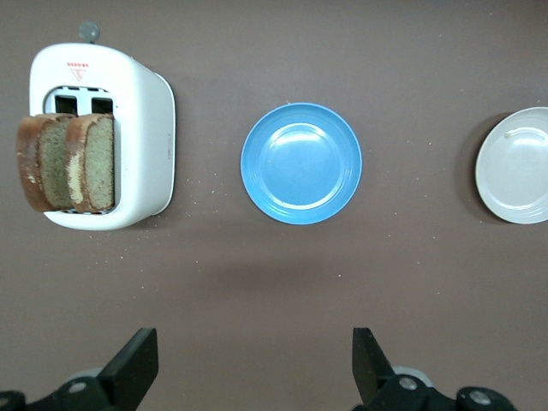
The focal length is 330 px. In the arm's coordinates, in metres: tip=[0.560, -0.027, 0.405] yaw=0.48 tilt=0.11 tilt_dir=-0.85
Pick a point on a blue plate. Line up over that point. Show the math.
Blue plate: at (301, 154)
Going straight down, the gripper lands at: (264, 200)
Offset right in the picture ≈ 0.064 m
Offset up in the picture ≈ 0.075 m
Picture right, in the arm's axes = (cos(yaw), sin(yaw)) = (cos(0.48), sin(0.48)) = (0.887, 0.462)
Picture up, in the arm's axes = (-sin(yaw), cos(yaw)) = (-0.462, 0.887)
Move = offset right * picture right + offset up * picture up = 0.064 * (0.887, 0.462) + 0.075 * (-0.462, 0.887) = (0.022, 0.096) m
New position = tip + move = (0.560, -0.027) + (0.022, 0.096) = (0.582, 0.069) m
Length of the move = sqrt(0.022^2 + 0.096^2) = 0.098 m
Lined up before the move (within 0.02 m)? 0.098 >= 0.02, so no
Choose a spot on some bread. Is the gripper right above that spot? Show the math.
Bread: at (40, 134)
Going straight down, the gripper lands at: (264, 200)
Offset right in the picture ≈ -0.217 m
Offset up in the picture ≈ 0.106 m
Picture right, in the arm's axes = (cos(yaw), sin(yaw)) = (cos(0.48), sin(0.48)) = (0.887, 0.462)
Picture up, in the arm's axes = (-sin(yaw), cos(yaw)) = (-0.462, 0.887)
Move = offset right * picture right + offset up * picture up = -0.217 * (0.887, 0.462) + 0.106 * (-0.462, 0.887) = (-0.241, -0.006) m
New position = tip + move = (0.560, -0.027) + (-0.241, -0.006) = (0.319, -0.033) m
Length of the move = sqrt((-0.241)^2 + (-0.006)^2) = 0.241 m
Lined up (within 0.02 m)? 0.241 >= 0.02, so no
